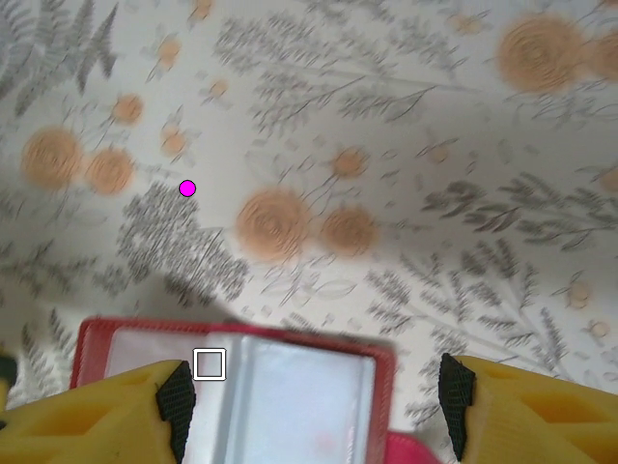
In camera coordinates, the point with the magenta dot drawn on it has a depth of 21.9 cm.
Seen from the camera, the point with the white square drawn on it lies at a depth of 19.6 cm.
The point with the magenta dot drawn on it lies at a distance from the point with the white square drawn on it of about 9.9 cm.
